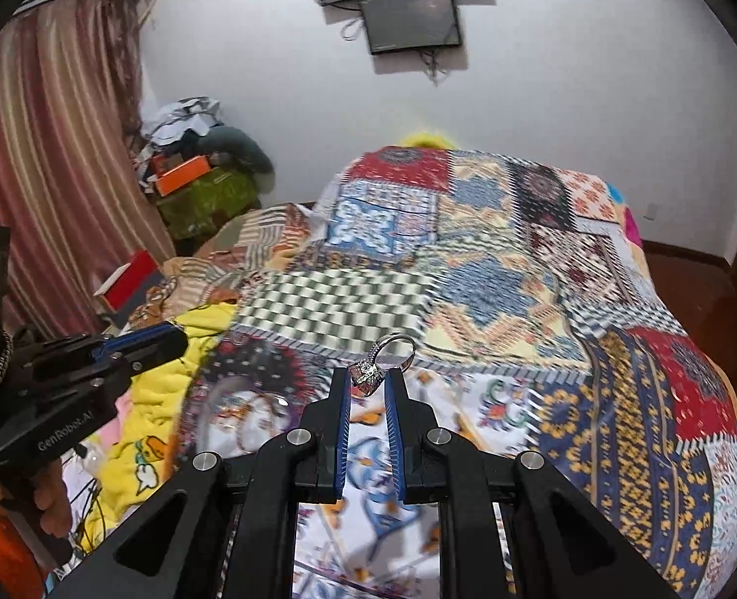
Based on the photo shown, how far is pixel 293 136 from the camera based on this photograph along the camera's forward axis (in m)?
1.431

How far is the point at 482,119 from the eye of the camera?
113.7 cm

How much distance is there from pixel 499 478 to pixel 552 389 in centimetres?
21.0

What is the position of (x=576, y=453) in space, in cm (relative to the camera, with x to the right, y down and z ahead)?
(18.1, 13.2, 19.2)

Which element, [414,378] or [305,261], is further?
[305,261]

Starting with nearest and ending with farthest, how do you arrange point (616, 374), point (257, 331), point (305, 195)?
point (616, 374), point (257, 331), point (305, 195)

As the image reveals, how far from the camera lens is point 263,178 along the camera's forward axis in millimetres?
1654

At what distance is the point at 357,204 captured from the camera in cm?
60.6

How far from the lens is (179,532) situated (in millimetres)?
40

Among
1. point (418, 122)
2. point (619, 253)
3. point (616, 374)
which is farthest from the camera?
point (418, 122)

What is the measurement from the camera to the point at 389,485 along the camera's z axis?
0.206 m

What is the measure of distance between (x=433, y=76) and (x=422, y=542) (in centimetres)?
148.7

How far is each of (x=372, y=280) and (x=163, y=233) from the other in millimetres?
1674

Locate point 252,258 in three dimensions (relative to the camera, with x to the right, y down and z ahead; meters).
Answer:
(-0.379, -0.137, 0.936)

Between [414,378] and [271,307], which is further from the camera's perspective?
[271,307]

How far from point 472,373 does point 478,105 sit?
1.325m

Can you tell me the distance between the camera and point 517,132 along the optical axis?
112.1 cm

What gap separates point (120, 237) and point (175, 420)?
1.532m

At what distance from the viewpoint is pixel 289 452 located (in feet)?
0.233

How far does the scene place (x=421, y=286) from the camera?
1.073ft

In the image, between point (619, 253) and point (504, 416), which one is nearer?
point (504, 416)

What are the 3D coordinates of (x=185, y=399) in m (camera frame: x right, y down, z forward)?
(-0.265, 0.145, 0.366)

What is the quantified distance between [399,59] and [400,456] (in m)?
1.475
